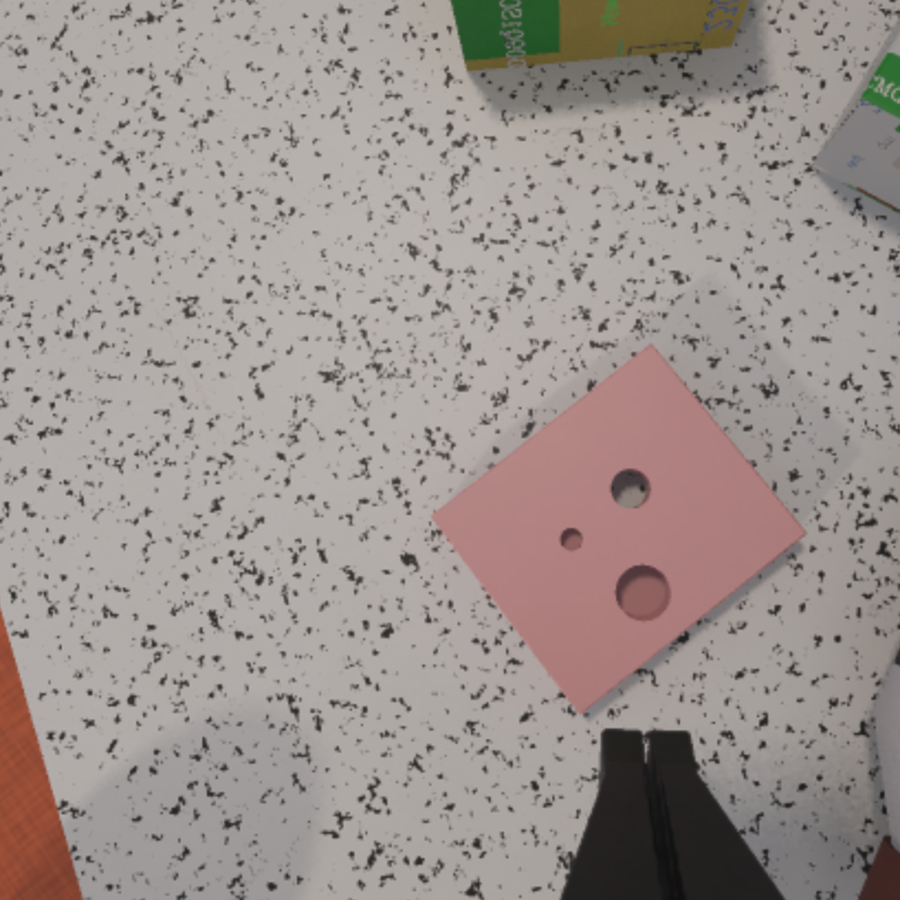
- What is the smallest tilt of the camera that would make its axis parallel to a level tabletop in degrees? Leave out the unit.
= 81
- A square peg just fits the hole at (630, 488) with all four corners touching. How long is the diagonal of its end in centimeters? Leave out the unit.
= 0.9
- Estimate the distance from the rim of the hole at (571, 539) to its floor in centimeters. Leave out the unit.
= 0.5
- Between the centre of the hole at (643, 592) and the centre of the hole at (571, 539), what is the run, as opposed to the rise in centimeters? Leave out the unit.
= 2.0
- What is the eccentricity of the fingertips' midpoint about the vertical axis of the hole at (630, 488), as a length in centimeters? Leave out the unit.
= 4.7
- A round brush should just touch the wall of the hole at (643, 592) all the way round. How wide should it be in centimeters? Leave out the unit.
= 1.2
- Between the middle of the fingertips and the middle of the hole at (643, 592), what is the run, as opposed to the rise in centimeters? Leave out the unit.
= 2.4
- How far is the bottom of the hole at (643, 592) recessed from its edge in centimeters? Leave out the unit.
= 1.0
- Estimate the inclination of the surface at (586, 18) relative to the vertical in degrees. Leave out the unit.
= 0
